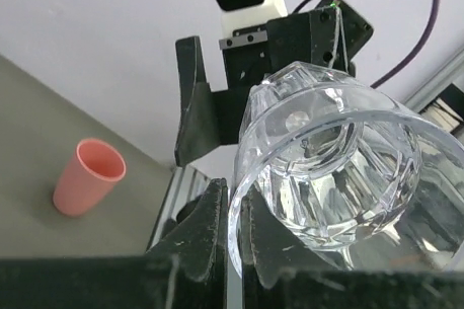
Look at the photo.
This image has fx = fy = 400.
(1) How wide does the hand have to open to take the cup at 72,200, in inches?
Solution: Best guess: 2.8 inches.
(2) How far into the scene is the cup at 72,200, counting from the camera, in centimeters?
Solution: Around 57.8 centimeters.
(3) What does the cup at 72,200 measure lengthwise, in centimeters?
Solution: I'd say 12.0 centimeters.
